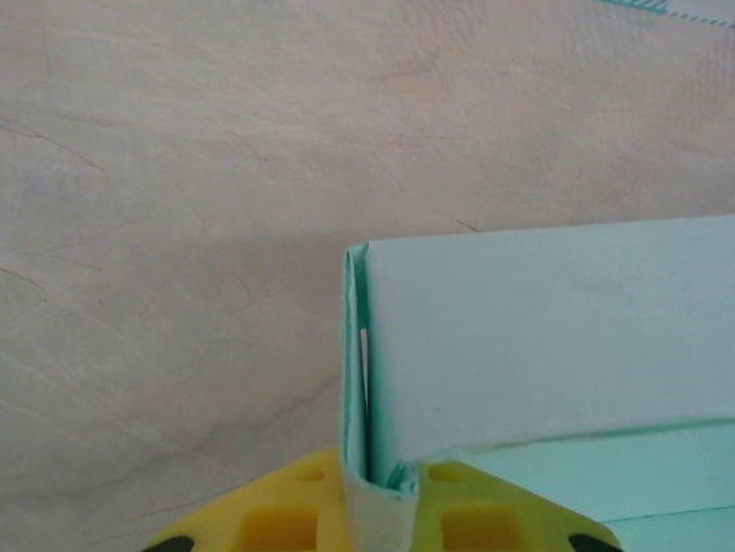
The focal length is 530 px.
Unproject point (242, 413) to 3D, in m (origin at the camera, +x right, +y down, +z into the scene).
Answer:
(-0.037, 0.041, 0.155)

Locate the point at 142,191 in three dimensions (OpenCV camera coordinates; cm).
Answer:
(-8.4, -3.1, 19.6)

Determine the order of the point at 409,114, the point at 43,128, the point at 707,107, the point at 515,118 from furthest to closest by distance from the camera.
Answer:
the point at 707,107
the point at 515,118
the point at 409,114
the point at 43,128

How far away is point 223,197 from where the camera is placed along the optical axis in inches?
8.03

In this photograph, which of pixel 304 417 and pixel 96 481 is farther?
pixel 304 417

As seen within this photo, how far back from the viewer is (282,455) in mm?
151

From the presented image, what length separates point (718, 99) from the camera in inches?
14.76

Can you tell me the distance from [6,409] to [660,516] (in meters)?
0.183

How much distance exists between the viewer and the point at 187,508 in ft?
0.448

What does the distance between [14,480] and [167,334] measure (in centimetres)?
5.4

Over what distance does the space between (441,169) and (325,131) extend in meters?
0.057

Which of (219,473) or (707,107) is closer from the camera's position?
(219,473)

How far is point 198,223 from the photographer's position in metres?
0.193

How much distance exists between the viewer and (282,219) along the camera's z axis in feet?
0.669

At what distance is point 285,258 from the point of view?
19.3 centimetres

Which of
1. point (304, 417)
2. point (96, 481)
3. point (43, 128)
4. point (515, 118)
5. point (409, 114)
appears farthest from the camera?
point (515, 118)

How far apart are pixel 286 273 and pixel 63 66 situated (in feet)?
0.460

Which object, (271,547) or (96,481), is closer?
(271,547)

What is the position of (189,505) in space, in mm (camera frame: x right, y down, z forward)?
(-47, 60, 137)

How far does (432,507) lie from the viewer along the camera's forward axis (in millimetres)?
69

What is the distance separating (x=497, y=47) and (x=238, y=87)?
17.9 centimetres

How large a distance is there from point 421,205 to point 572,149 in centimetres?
11.3

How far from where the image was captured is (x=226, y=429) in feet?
0.496
